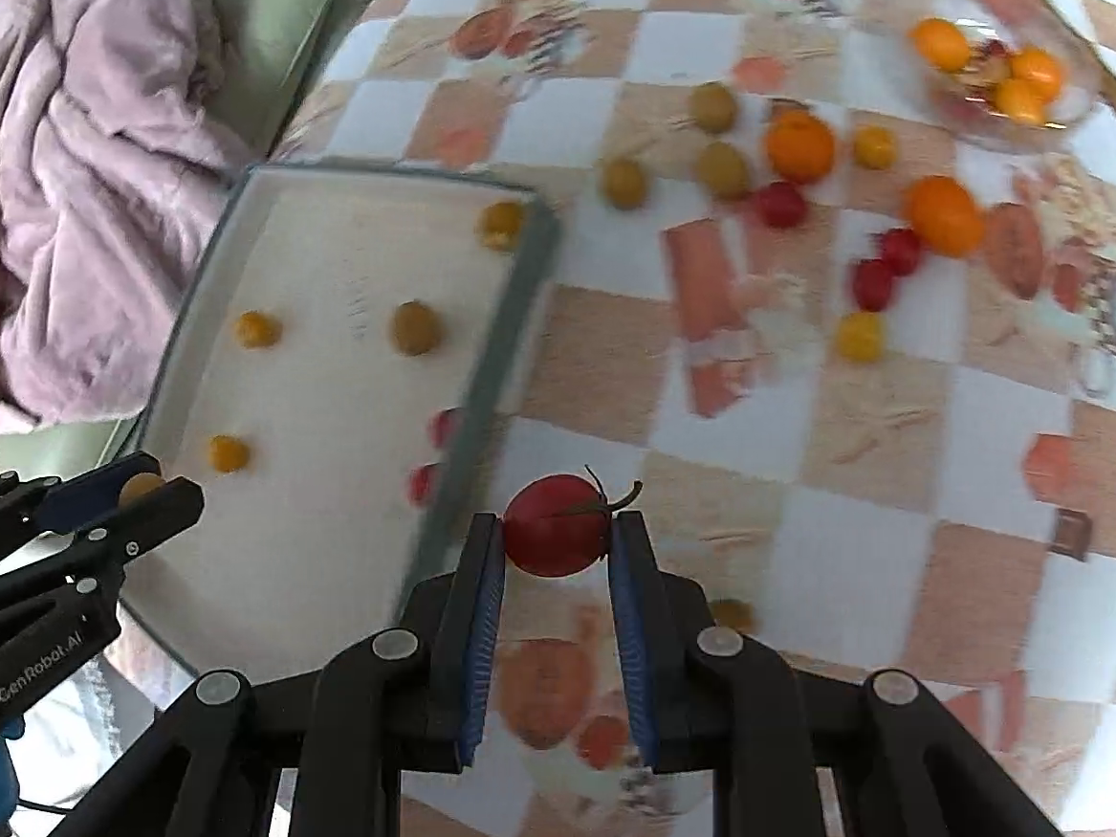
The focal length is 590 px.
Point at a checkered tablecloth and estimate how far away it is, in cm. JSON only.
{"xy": [807, 190], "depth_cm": 25.4}
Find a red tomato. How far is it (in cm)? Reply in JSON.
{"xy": [554, 538], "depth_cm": 11.3}
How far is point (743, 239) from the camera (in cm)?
25.8
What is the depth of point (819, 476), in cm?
22.1
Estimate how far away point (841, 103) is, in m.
0.260
